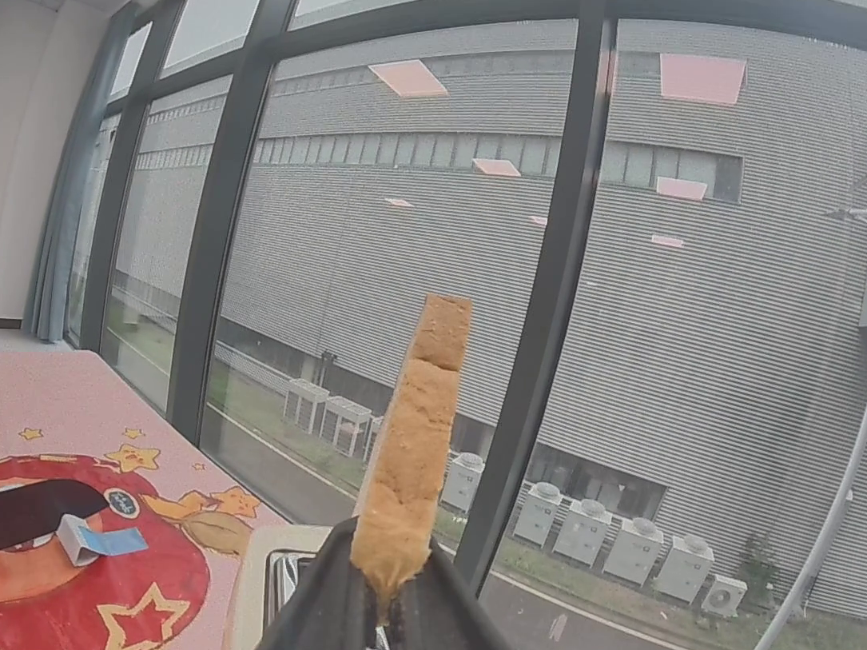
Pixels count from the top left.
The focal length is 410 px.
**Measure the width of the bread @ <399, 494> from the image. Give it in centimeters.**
1.5 cm

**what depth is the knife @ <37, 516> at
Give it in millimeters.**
311 mm

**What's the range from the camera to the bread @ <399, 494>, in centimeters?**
7.4 cm

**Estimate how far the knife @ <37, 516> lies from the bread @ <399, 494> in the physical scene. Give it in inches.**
17.8 in

